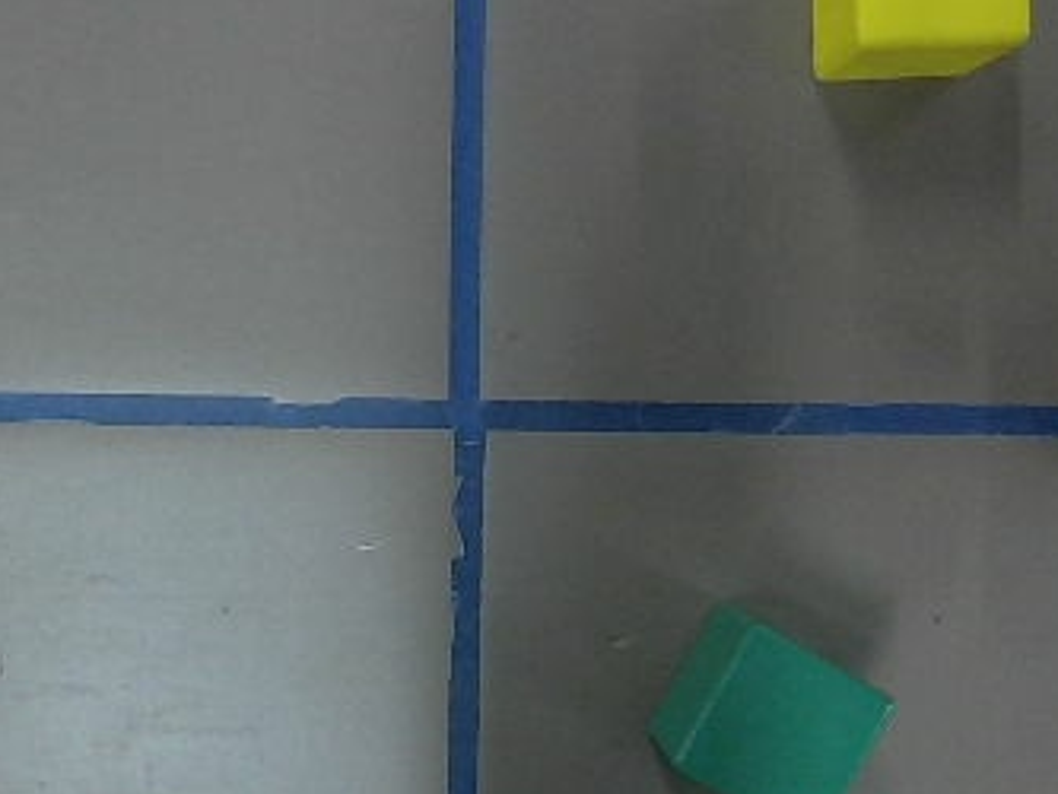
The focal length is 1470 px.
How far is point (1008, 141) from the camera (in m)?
0.468
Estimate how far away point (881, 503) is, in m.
0.476
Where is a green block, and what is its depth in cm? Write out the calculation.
Pixel: (760, 722)
Edge pixels: (680, 674), (857, 775)
Size in pixels = sqrt((857 - 680)^2 + (775 - 674)^2) = 204 px
Physical size: about 6.0 cm
Distance from the camera = focal length * physical size / size in pixels = 1470 * 6.0 / 204 = 43.2 cm
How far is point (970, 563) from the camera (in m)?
0.477
